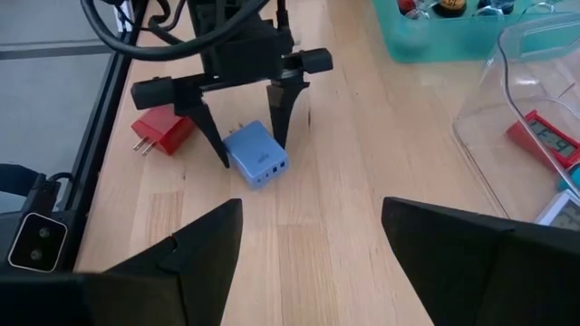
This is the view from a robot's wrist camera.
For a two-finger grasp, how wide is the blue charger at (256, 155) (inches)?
My estimate is 1.8 in.
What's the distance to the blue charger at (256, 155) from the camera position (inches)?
Estimated at 11.4 in.
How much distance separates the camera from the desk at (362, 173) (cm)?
Looks like 30.8 cm.
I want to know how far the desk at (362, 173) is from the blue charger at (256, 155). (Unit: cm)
Looks like 11.2 cm.
